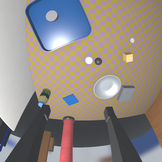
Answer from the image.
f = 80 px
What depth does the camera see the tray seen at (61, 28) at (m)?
0.282 m
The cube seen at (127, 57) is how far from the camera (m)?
0.320 m
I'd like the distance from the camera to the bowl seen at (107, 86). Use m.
0.436 m
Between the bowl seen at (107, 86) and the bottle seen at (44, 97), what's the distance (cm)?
32.7 cm
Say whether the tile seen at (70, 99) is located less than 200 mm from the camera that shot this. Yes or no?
No
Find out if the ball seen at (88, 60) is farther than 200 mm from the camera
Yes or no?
Yes
